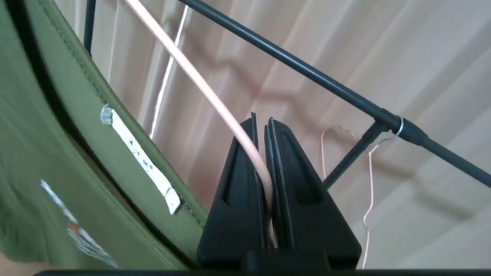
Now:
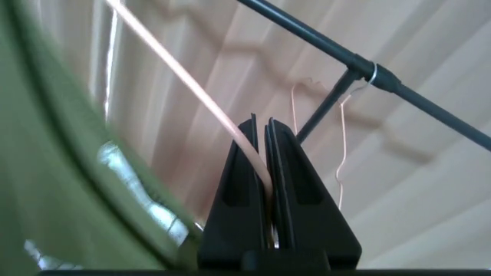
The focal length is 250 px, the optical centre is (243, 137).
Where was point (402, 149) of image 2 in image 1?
[436, 203]
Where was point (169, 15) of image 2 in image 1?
[215, 64]
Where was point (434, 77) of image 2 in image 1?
[467, 132]
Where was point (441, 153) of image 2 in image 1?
[482, 211]
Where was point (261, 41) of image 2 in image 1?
[294, 91]
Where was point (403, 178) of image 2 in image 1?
[439, 234]
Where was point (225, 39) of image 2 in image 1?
[262, 87]
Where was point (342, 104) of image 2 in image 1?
[370, 153]
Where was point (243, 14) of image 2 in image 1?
[279, 68]
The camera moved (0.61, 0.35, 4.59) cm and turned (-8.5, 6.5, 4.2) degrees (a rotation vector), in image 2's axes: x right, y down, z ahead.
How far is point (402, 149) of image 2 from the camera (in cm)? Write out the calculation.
Match in image 1: (436, 203)
Lens distortion: small
Corrected for the turn = (436, 203) rotated by (8.5, -6.5, -4.2) degrees = (393, 149)
Disparity in x = 393 - 402 = -9 px, too small to triangulate
Depth: about 68.9 cm
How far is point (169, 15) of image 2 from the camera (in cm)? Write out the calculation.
Match in image 1: (215, 64)
Lens distortion: small
Corrected for the turn = (215, 64) rotated by (8.5, -6.5, -4.2) degrees = (176, 23)
Disparity in y = 23 - 15 = 8 px, too small to triangulate
Depth: about 61.3 cm
